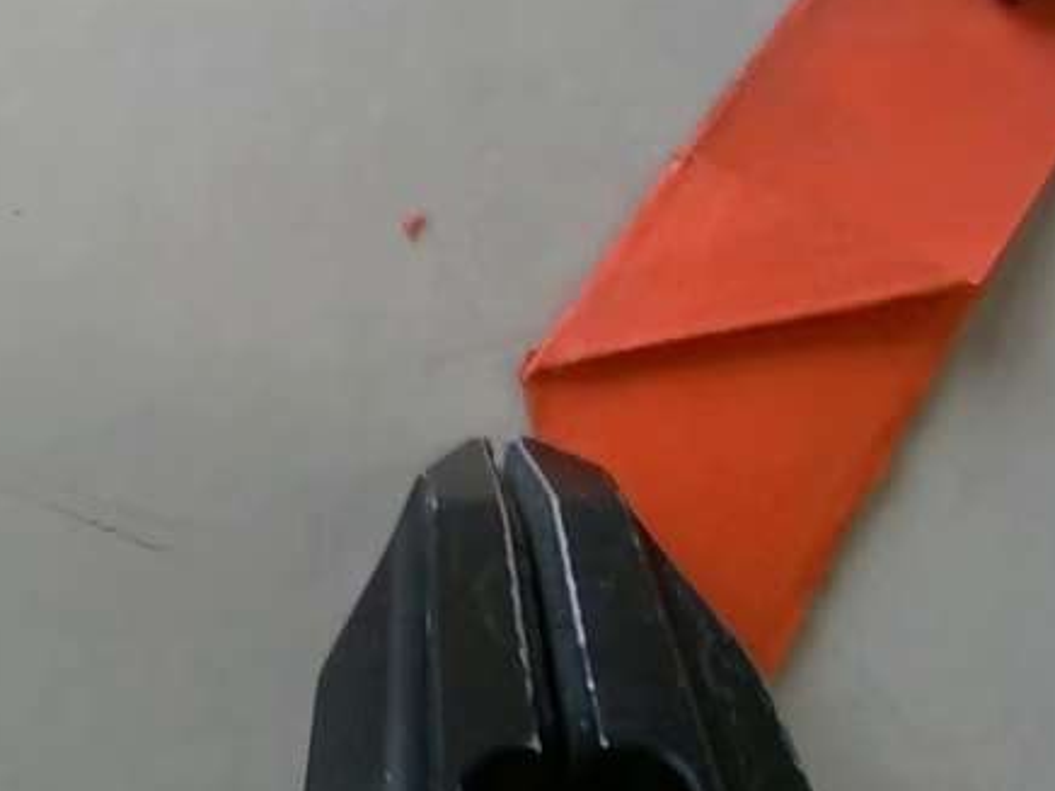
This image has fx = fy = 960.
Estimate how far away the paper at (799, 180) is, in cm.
11.2
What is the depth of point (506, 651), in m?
0.063
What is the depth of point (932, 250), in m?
0.110
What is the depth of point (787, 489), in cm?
10.0
